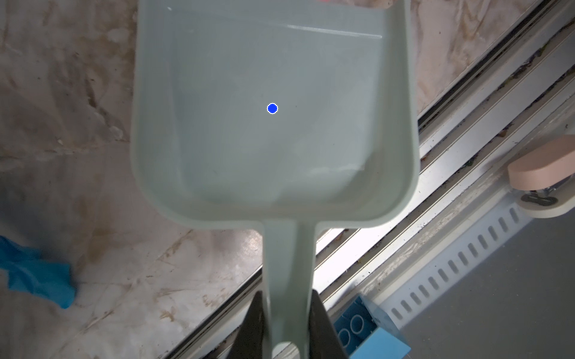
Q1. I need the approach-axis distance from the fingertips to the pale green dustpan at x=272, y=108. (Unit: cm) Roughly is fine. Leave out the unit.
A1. 5

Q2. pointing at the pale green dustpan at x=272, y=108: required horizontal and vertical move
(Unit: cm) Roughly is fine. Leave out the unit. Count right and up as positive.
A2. [0, 8]

